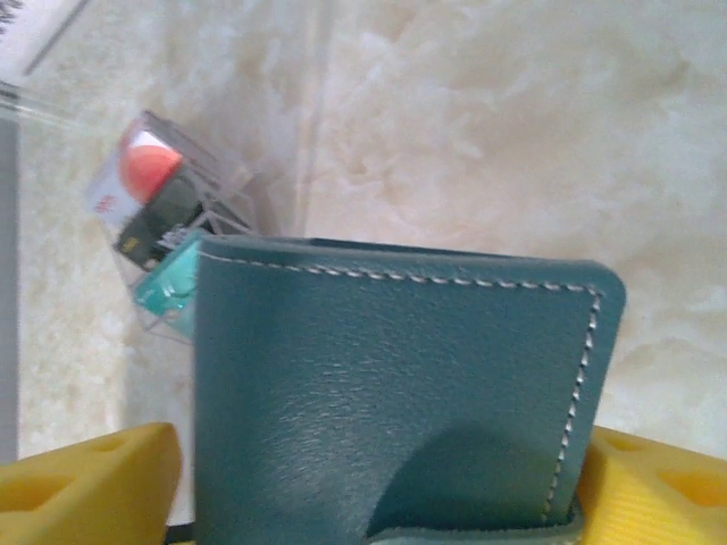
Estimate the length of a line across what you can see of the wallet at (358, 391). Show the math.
Real size ≈ 5.9 cm
Opposite edges: (195, 390), (599, 393)
Size in the image = √((599 - 195)² + (393 - 390)²) = 404 px
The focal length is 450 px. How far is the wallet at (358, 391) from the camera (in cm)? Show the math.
Distance from the camera = focal length · real size / size in the image = 450 · 5.9 / 404 = 6.6 cm
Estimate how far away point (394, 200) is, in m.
0.246
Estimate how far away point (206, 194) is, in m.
0.266
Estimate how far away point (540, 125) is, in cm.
20.2
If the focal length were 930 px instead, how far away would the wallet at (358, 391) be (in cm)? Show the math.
Distance from the camera = focal length · real size / size in the image = 930 · 5.9 / 404 = 13.6 cm
